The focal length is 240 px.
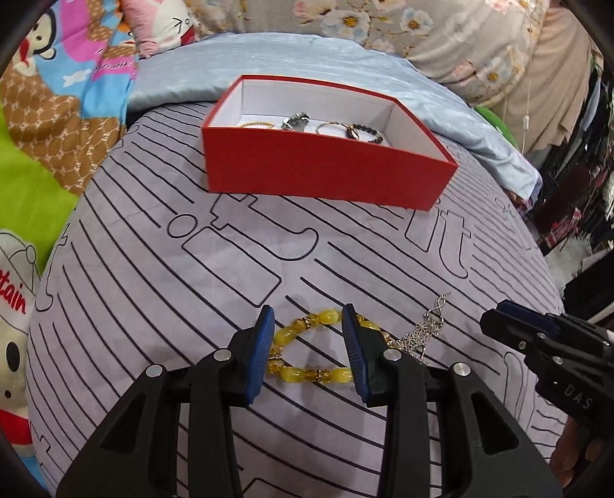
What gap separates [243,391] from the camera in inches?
2.51

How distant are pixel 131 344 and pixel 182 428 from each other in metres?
0.063

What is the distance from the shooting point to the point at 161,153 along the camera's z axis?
0.218m

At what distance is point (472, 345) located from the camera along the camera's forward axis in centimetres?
15.3

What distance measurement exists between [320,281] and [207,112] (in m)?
0.301

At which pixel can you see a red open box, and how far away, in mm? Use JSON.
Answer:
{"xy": [322, 169], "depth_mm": 184}

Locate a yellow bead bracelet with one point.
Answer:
[307, 347]

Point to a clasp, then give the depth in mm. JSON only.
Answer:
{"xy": [439, 309], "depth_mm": 168}

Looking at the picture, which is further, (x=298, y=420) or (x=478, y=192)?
(x=478, y=192)

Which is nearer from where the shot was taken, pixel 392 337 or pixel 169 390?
pixel 169 390

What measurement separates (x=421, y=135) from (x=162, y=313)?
31.0 centimetres

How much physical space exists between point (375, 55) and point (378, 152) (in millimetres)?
1004

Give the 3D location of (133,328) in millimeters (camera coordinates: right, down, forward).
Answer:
(-115, 53, 118)

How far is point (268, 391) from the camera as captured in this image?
0.119 metres

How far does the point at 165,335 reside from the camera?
4.83 inches

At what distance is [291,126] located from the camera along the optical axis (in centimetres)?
27.1

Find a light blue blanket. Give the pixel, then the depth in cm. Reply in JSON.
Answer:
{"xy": [269, 58], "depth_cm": 43.3}

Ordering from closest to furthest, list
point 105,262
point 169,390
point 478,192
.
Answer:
point 169,390, point 105,262, point 478,192

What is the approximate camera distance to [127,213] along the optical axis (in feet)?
0.541

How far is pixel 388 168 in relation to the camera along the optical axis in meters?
0.183

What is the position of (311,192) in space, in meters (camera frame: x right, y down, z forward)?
(0.004, -0.050, 0.207)

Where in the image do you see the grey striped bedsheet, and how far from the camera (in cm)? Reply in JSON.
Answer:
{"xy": [154, 287], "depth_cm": 13.6}
